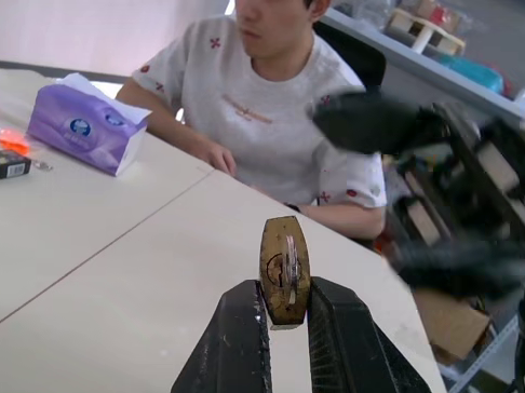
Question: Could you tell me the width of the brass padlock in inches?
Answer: ~0.4 inches.

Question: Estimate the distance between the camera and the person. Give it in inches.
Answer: ~35.5 inches.

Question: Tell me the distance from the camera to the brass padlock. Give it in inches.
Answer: ~3.8 inches.

